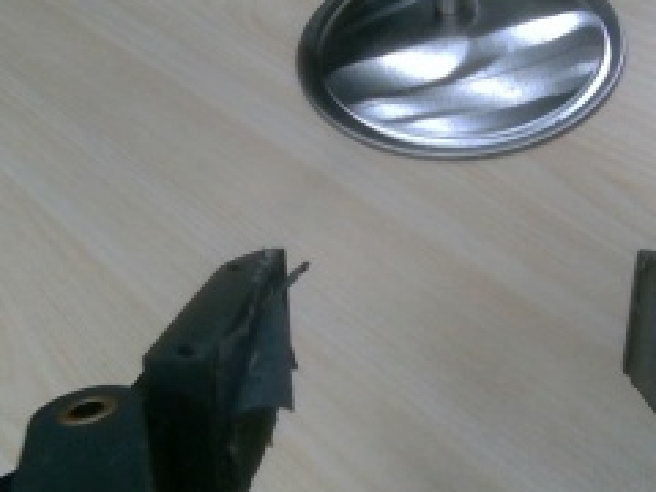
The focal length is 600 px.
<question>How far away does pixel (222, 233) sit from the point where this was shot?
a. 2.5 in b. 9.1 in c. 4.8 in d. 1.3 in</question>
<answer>b.</answer>
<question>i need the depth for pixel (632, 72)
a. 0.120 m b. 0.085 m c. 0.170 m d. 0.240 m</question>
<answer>d.</answer>
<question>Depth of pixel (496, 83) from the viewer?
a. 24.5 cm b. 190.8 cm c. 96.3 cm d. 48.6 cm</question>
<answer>a.</answer>
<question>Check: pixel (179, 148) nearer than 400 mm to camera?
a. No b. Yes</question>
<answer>b.</answer>
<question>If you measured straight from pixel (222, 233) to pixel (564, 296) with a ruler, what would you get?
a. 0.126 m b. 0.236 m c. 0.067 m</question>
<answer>a.</answer>
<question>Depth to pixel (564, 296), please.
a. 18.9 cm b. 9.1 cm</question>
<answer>a.</answer>
